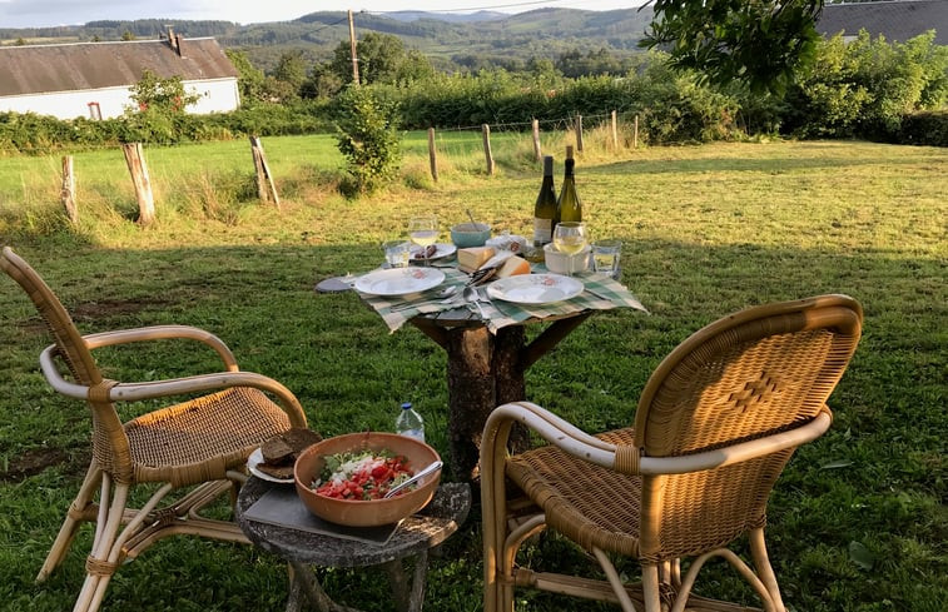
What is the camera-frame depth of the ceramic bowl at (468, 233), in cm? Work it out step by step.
Opposite edges: (450, 236), (491, 232)
Real span across the view ≈ 16.7 cm
Span in pixels = √((491 - 450)² + (236 - 232)²) = 41 px
Focal length ≈ 650 px
Depth = focal length · real span / span in pixels = 650 · 16.7 / 41 = 264.8 cm
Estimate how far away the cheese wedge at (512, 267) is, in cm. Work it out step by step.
Opposite edges: (497, 273), (531, 268)
Real span across the view ≈ 11.9 cm
Span in pixels = √((531 - 497)² + (273 - 268)²) = 34 px
Depth = focal length · real span / span in pixels = 650 · 11.9 / 34 = 227.5 cm
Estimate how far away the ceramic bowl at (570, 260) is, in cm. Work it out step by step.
Opposite edges: (544, 257), (590, 260)
Real span across the view ≈ 16.4 cm
Span in pixels = √((590 - 544)² + (260 - 257)²) = 46 px
Depth = focal length · real span / span in pixels = 650 · 16.4 / 46 = 231.7 cm
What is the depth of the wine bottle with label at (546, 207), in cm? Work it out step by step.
Opposite edges: (544, 156), (544, 244)
Real span across the view ≈ 36.3 cm
Span in pixels = 244 - 156 = 88 px
Depth = focal length · real span / span in pixels = 650 · 36.3 / 88 = 268.1 cm
